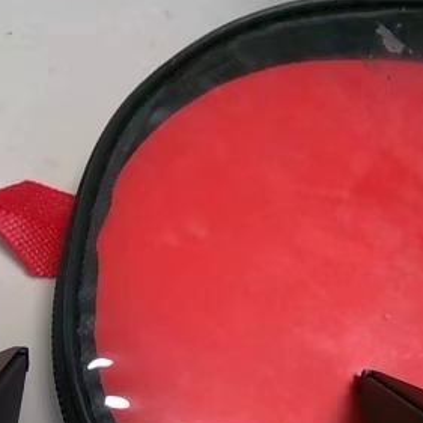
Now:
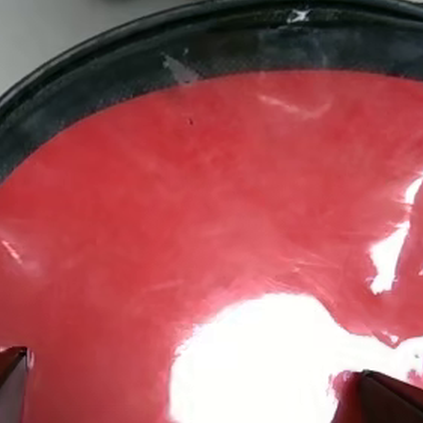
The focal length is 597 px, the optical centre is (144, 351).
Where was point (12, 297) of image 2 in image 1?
[204, 158]
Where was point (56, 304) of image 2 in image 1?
[239, 173]
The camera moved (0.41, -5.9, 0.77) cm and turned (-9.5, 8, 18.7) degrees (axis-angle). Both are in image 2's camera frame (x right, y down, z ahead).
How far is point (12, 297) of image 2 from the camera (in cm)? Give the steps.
In image 1: (204, 158)
Lens distortion: small
Corrected for the turn = (204, 158) rotated by (9.5, -8, -18.7) degrees = (36, 46)
Parallax in y = 46 - 297 = -251 px
Pixels from centre = 46 - 351 = -305 px
Depth = (focal length * move down - pixels from centre * move ahead) / parallax = (597 * (-5.9) - (-305) * 0.77) / (-251) = (-3522.3 - (-234.85)) / (-251) = -3287.45 / (-251) = 13.1 cm
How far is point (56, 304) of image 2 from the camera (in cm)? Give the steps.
In image 1: (239, 173)
Lens distortion: small
Corrected for the turn = (239, 173) rotated by (9.5, -8, -18.7) degrees = (77, 52)
Parallax in y = 52 - 304 = -252 px
Pixels from centre = 52 - 351 = -299 px
Depth = (focal length * move down - pixels from centre * move ahead) / parallax = (597 * (-5.9) - (-299) * 0.77) / (-252) = (-3522.3 - (-230.23)) / (-252) = -3292.07 / (-252) = 13.1 cm
